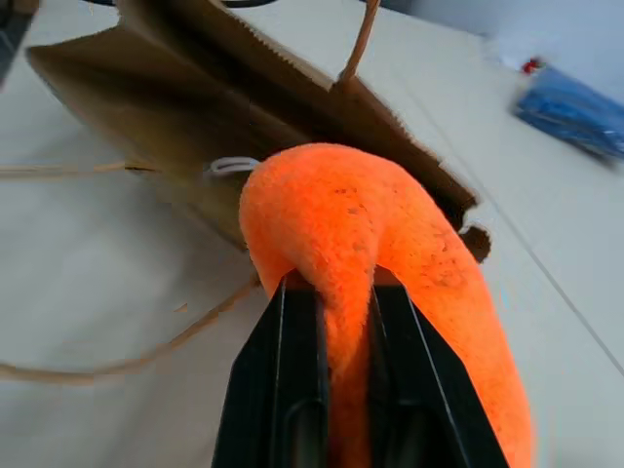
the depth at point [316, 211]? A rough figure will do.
0.08 m
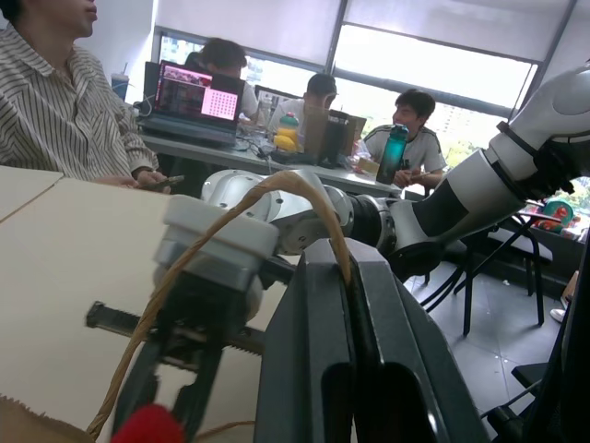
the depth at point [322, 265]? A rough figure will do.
0.08 m
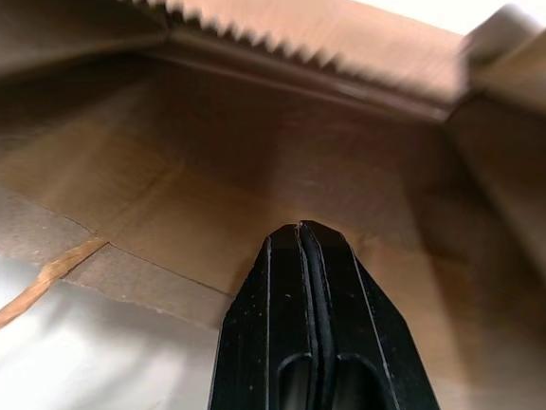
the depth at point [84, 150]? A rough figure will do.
0.11 m
